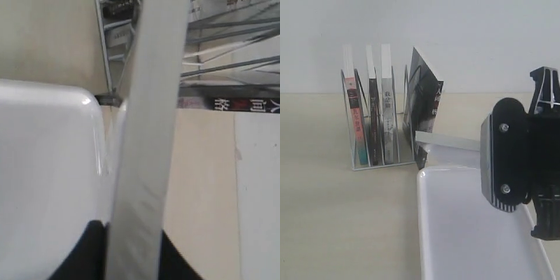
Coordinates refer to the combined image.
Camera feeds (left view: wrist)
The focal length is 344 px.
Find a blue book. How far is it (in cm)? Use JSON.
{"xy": [147, 140], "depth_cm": 8.0}
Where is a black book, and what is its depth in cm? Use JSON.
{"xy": [252, 105], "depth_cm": 25.2}
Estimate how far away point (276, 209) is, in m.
0.536
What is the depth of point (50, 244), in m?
0.324
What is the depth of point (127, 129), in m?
0.080
